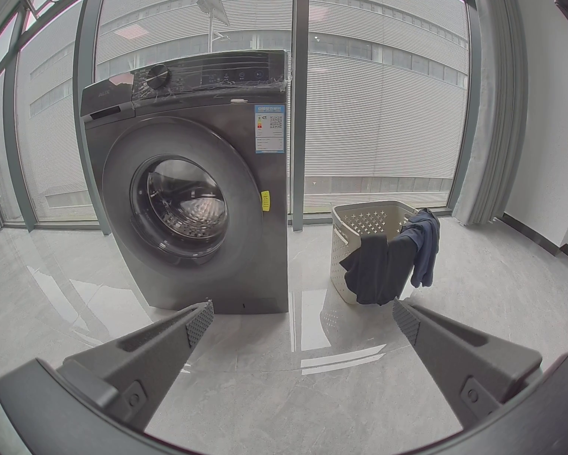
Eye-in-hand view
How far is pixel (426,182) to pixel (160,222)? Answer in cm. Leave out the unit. 178.7
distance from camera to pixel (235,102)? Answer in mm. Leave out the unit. 361
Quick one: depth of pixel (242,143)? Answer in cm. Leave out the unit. 40.9
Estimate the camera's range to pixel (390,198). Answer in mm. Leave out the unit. 1383
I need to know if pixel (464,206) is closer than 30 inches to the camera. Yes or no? no
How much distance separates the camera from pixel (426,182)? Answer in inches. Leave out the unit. 52.5
